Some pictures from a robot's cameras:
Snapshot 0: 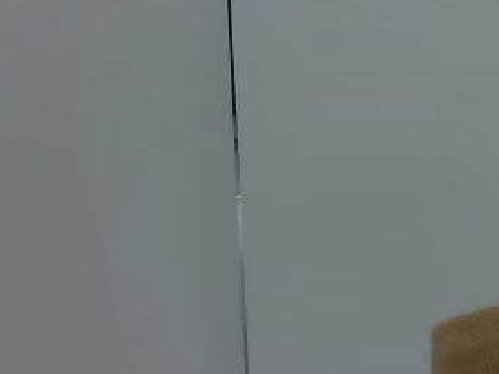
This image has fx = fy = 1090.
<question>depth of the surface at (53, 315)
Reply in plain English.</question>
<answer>Approximately 66.1 cm.</answer>
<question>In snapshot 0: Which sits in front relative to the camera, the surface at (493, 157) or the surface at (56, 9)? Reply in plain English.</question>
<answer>Looks like the surface at (56, 9).</answer>
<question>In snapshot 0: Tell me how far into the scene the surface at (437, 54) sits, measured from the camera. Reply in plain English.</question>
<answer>Estimated at 85.4 cm.</answer>
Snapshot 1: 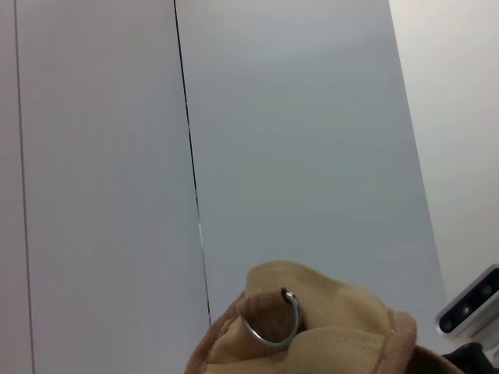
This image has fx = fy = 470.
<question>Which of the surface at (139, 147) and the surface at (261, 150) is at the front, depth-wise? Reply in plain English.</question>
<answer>The surface at (139, 147) is nearer the lens.</answer>
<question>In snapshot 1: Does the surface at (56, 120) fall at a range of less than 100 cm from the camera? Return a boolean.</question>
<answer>True</answer>
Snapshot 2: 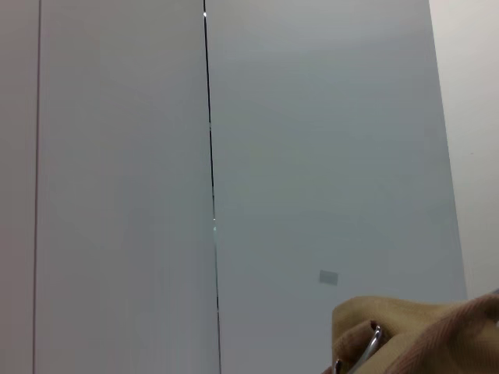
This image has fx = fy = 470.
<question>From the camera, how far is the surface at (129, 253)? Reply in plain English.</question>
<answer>Around 62.2 cm.</answer>
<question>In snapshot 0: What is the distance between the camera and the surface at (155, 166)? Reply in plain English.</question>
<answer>I'd say 78.9 cm.</answer>
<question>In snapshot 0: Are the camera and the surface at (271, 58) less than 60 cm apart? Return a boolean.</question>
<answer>False</answer>
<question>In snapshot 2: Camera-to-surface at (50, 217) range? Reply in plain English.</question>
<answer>I'd estimate 50.0 cm.</answer>
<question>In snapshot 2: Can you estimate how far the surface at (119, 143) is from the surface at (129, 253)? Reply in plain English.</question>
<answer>About 14.4 cm.</answer>
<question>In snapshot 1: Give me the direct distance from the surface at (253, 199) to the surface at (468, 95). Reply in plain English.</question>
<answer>Approximately 42.9 cm.</answer>
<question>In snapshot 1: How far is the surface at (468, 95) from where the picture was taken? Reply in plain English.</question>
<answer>Roughly 86.1 cm.</answer>
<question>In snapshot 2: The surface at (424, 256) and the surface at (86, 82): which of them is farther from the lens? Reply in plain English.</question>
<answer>The surface at (424, 256) is the more distant one.</answer>
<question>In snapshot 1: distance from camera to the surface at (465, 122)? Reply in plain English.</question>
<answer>It's roughly 86.0 cm from the lens.</answer>
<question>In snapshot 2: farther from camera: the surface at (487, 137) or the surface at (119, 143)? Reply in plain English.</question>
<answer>The more distant is the surface at (487, 137).</answer>
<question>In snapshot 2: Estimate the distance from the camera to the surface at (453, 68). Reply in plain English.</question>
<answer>It's 79.2 cm away.</answer>
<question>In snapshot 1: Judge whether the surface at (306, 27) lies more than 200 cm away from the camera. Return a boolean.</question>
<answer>False</answer>
